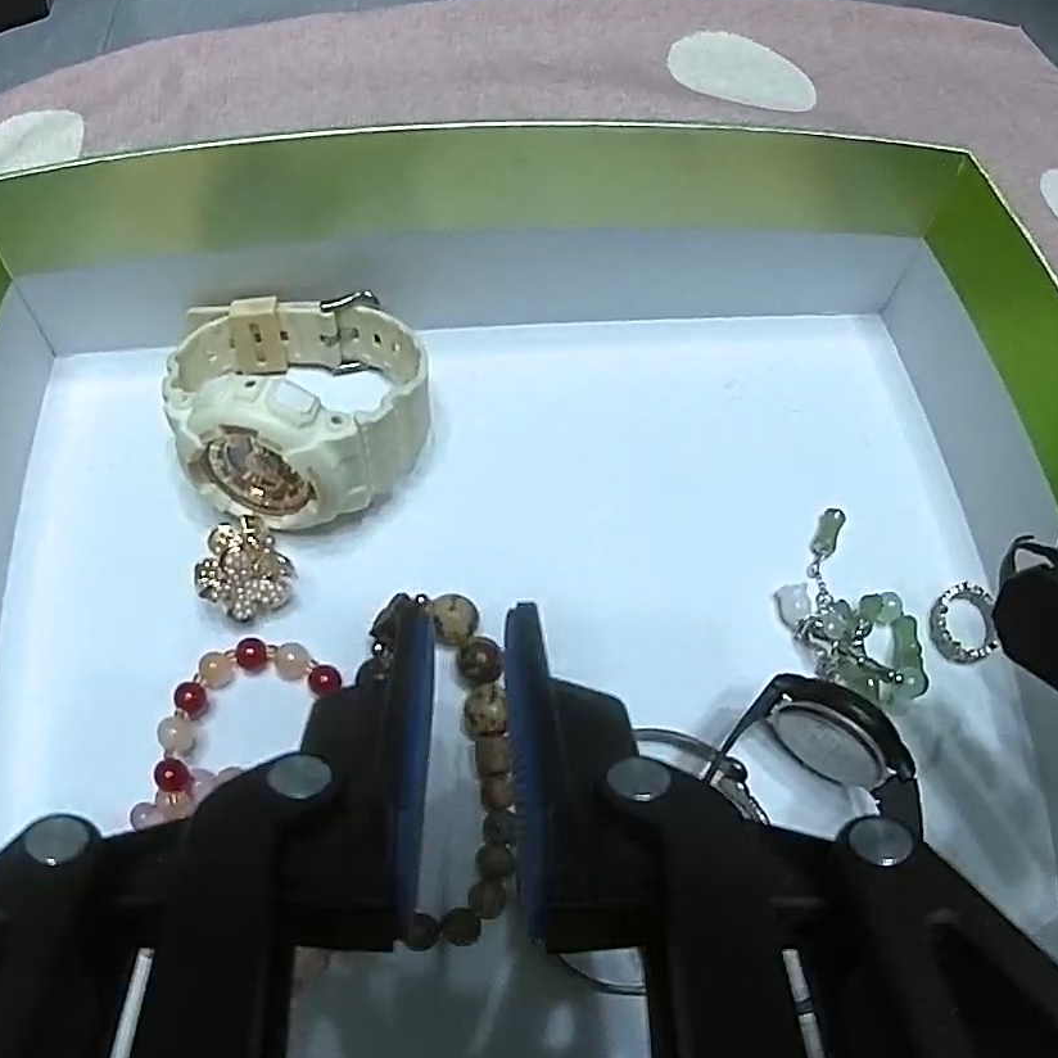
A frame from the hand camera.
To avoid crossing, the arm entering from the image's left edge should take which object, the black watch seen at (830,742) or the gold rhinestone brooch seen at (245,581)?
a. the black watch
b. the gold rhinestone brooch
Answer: b
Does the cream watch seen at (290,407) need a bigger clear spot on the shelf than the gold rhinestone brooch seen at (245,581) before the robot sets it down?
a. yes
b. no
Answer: a
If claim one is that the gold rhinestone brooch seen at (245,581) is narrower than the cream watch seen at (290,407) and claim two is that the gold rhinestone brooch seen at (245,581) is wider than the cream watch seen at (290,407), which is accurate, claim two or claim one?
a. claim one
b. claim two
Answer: a
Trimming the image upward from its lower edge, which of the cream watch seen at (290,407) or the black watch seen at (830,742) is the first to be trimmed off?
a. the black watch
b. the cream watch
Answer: a
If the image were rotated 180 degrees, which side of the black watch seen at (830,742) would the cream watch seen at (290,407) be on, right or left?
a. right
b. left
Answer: a
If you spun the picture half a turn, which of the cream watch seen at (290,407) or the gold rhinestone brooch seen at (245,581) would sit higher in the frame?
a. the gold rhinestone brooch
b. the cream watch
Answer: a
